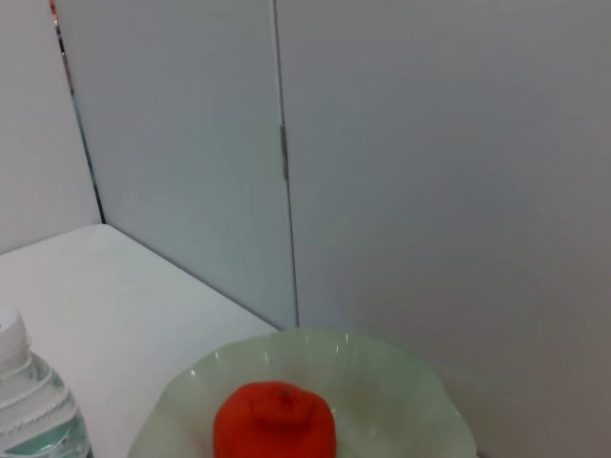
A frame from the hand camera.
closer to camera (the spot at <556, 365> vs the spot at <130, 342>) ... The spot at <556, 365>
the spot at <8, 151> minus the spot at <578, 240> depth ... 389 millimetres
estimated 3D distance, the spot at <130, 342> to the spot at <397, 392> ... 276 millimetres
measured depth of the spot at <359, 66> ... 380 millimetres
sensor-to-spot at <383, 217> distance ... 413 millimetres
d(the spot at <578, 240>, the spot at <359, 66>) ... 172 millimetres
